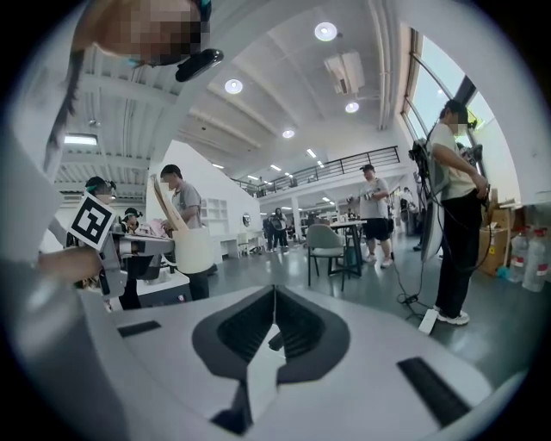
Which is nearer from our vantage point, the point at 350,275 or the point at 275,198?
the point at 350,275

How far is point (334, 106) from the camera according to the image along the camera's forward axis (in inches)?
176.07

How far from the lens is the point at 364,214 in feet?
6.404

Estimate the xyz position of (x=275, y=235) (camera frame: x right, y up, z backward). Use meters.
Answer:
(-0.098, -0.469, -4.430)

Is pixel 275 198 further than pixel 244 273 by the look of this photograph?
Yes

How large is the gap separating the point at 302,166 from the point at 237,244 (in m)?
5.439

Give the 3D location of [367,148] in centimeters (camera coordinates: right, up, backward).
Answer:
(410.9, 338.3, -482.5)

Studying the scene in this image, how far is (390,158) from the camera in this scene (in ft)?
14.165

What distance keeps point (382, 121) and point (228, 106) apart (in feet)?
22.507

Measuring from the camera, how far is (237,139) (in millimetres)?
6351

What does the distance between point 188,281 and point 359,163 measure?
6.840m

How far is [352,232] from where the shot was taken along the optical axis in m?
1.648

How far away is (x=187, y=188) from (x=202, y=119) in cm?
606.0

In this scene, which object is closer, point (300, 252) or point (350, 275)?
point (350, 275)

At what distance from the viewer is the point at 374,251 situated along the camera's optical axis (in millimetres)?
2030

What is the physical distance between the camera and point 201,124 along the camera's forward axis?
4.766 metres

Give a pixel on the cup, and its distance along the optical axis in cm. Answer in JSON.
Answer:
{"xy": [191, 249], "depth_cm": 23.0}

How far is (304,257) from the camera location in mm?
3069
